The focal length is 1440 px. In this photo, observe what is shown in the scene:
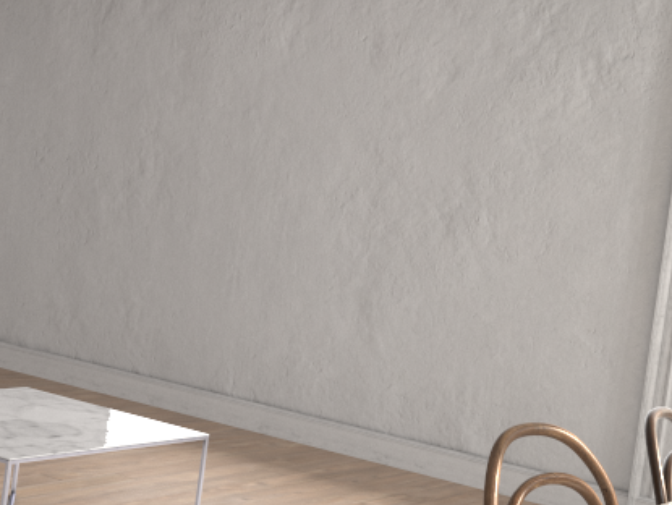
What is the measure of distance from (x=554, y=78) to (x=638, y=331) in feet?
3.86

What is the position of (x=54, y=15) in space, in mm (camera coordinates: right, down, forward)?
(-1509, -1285, 8008)

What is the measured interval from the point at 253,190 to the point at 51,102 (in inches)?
58.0

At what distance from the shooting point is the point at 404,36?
22.0 ft

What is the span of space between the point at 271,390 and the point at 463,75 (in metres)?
1.82

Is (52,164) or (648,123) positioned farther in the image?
(52,164)

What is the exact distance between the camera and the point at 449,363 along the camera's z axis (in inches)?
257

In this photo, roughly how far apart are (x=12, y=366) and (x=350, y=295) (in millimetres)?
2220

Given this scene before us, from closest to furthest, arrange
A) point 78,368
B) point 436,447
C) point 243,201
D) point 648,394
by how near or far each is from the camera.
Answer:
1. point 648,394
2. point 436,447
3. point 243,201
4. point 78,368

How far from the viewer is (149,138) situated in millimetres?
7594

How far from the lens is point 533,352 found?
6.27 metres

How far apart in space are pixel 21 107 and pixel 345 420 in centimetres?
269

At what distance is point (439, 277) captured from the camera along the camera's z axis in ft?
21.5

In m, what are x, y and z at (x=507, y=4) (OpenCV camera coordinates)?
(0.77, -1.12, 6.40)

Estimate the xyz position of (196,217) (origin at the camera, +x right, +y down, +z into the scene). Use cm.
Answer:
(-69, -18, 740)

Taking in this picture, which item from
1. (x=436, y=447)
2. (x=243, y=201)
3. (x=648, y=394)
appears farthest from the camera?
(x=243, y=201)

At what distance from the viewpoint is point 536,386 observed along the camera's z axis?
626cm

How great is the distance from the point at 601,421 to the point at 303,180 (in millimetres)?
1925

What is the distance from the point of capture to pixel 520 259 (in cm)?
633

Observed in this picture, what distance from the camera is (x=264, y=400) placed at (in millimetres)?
7115

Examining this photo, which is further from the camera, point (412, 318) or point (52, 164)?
point (52, 164)

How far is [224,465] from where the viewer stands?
6269 mm
